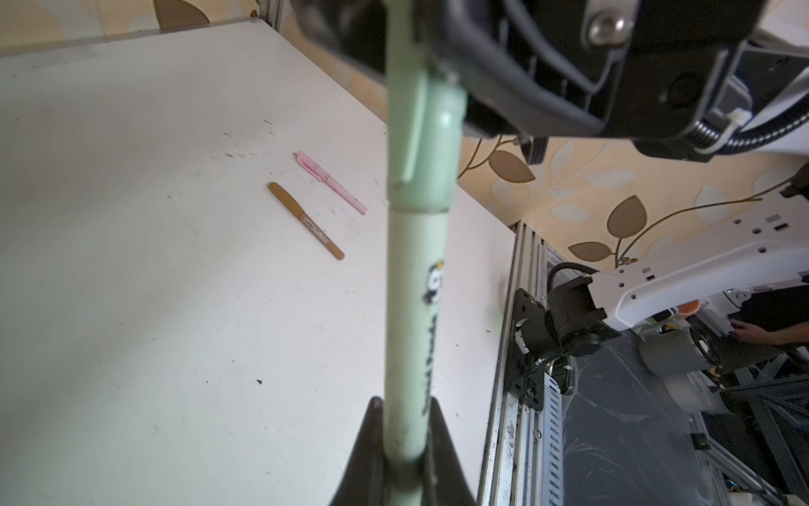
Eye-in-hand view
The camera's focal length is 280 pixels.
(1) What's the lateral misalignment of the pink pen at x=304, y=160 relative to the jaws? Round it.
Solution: Left 0.15 m.
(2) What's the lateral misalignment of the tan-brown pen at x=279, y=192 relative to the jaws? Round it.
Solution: Left 0.17 m.
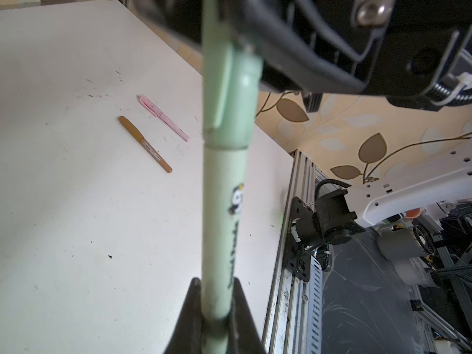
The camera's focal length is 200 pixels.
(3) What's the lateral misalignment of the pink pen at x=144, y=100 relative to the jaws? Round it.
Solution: Left 0.15 m.
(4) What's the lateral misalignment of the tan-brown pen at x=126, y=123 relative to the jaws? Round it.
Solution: Left 0.17 m.
